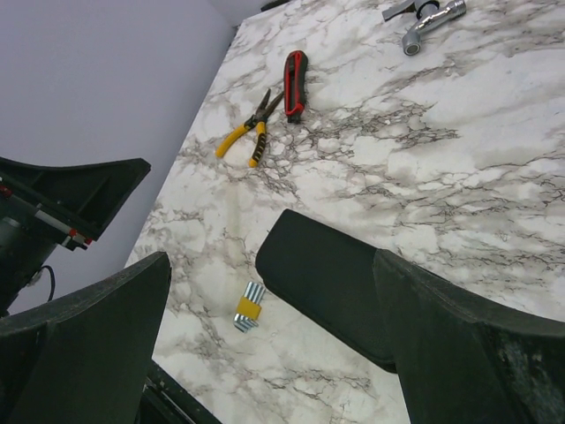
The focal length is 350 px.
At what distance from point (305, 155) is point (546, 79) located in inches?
10.96

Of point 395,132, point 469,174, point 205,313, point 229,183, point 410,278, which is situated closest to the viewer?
point 410,278

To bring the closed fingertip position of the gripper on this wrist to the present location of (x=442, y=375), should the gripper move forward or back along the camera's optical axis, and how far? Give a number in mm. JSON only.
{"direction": "back", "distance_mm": 65}

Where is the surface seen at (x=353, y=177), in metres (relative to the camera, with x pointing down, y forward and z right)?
(-0.043, 0.421, 0.083)

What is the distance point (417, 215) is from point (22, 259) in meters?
0.364

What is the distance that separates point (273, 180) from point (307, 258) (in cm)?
16.4

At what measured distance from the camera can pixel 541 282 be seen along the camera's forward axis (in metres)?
0.268

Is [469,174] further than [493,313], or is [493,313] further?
[469,174]

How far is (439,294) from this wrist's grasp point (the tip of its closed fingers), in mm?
74

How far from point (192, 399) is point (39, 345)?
430mm

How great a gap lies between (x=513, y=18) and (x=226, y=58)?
565 millimetres

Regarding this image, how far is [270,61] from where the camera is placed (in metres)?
0.648

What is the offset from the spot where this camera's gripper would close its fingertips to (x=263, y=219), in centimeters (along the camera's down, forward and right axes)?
(-1.2, 33.8, -2.4)

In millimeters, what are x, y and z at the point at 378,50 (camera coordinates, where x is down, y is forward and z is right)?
(-229, 484, 131)

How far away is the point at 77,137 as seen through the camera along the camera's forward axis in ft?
2.088

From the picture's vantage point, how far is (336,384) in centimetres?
33.3

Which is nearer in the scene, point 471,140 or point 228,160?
point 471,140

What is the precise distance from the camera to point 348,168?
43.2cm

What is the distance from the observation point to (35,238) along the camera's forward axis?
0.970 ft

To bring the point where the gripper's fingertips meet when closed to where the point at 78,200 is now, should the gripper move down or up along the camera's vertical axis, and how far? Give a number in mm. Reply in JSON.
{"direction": "up", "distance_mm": 30}

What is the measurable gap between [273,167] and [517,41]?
32.8 centimetres

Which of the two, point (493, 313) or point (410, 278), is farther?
point (410, 278)

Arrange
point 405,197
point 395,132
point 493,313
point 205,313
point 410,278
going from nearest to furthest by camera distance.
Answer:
point 493,313 → point 410,278 → point 405,197 → point 395,132 → point 205,313

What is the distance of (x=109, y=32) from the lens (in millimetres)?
655

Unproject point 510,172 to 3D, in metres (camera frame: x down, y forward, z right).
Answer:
(-0.038, 0.314, 0.206)

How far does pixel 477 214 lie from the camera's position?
0.317m

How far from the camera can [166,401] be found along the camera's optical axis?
1.525 feet
